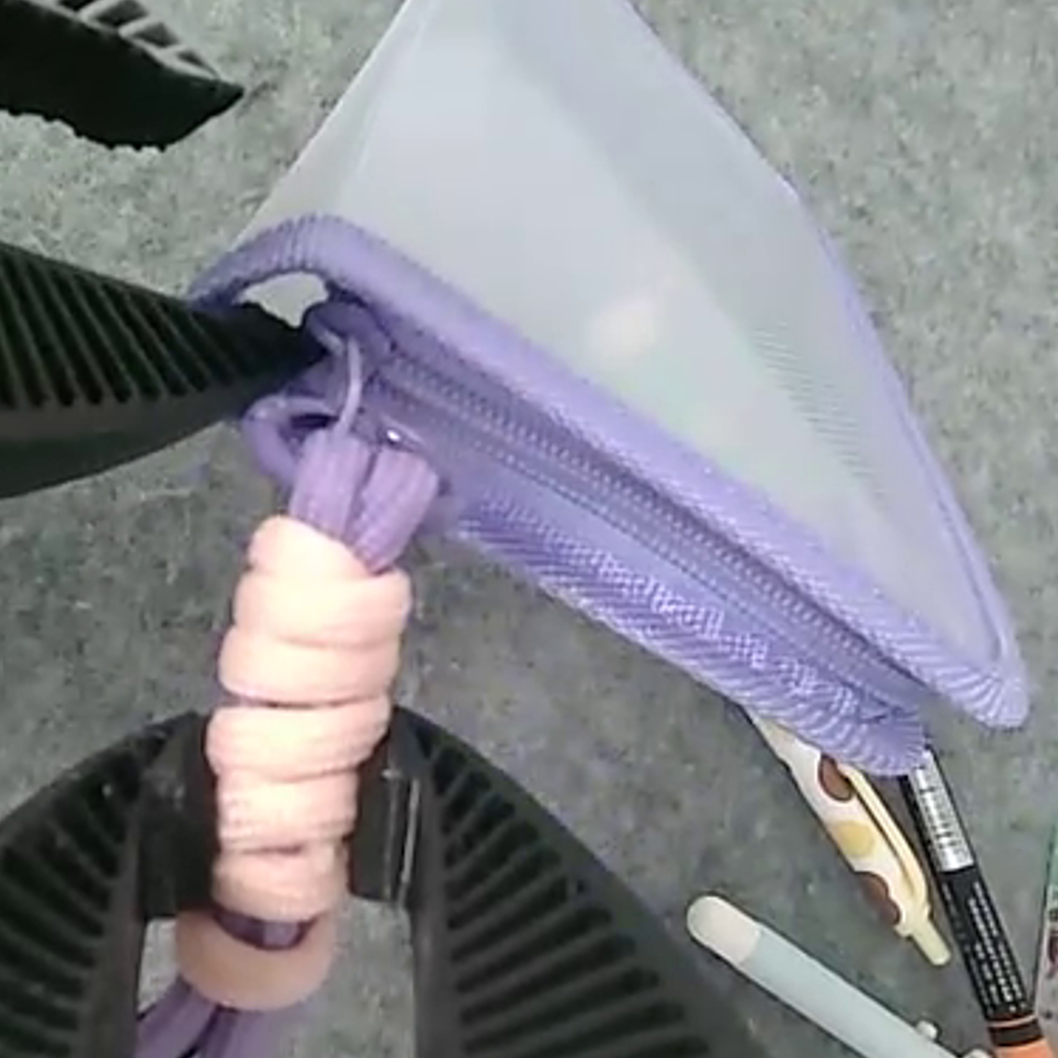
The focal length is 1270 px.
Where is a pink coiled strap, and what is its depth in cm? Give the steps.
Location: (304, 643)
Endpoints: (243, 1011), (331, 541)
Apparent span = √((331 − 243)² + (1011 − 541)²) = 478 px
True span ≈ 4.7 cm
Depth = focal length × true span / apparent span = 1270 × 4.7 / 478 = 12.5 cm
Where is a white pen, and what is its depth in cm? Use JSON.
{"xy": [827, 983], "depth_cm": 29.6}
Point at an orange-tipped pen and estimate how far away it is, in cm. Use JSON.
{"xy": [983, 954], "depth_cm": 29.6}
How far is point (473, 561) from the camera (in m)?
0.308
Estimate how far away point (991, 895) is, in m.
0.311
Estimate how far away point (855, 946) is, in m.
0.305
